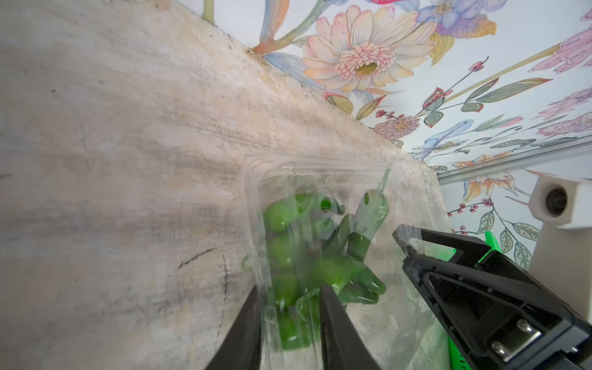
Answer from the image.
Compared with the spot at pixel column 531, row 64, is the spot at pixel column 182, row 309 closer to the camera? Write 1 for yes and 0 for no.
1
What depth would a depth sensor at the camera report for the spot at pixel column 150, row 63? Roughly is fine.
about 13 cm
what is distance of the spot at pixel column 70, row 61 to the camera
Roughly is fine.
about 11 cm
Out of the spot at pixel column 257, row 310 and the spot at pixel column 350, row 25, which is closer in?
the spot at pixel column 257, row 310
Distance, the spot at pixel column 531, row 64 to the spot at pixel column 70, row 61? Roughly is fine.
about 44 cm
